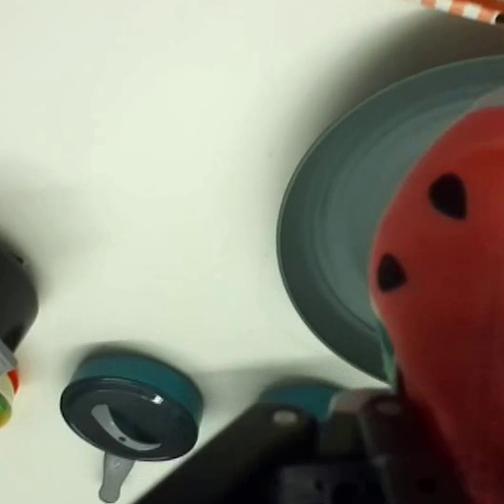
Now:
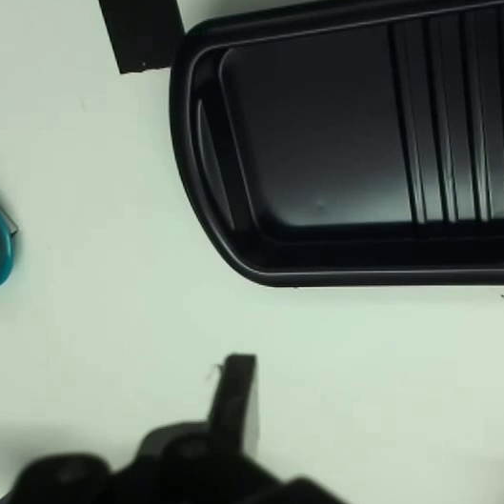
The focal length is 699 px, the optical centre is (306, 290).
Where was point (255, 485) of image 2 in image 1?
on the gripper
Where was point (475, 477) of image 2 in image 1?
[230, 136]
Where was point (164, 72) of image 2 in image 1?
out of view
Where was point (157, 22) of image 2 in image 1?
out of view
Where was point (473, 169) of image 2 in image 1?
out of view
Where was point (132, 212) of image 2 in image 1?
out of view
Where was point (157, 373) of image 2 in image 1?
out of view
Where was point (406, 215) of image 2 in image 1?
out of view
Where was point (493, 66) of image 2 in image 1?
out of view
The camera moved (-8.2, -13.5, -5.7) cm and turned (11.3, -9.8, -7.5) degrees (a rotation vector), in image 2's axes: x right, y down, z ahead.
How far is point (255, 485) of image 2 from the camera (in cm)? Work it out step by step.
Same point in image 1: it moves with the camera, so can't triangulate
Depth by eye ≈ 10.2 cm
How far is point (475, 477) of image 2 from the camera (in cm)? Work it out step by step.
Same point in image 1: (230, 136)
Lens distortion: small
With the camera's turn undone = (230, 136) rotated by (-11.3, 9.8, 7.5) degrees = (362, 276)
Parallax in y = 276 - 477 = -201 px
Pixels from centre = 276 - 290 = -14 px
Depth = (focal length × move down - pixels from centre × move ahead) / parallax = (699 × (-13.5) - (-14) × (-5.7)) / (-201) = (-9436.5 - 79.8) / (-201) = -9516.3 / (-201) = 47.3 cm
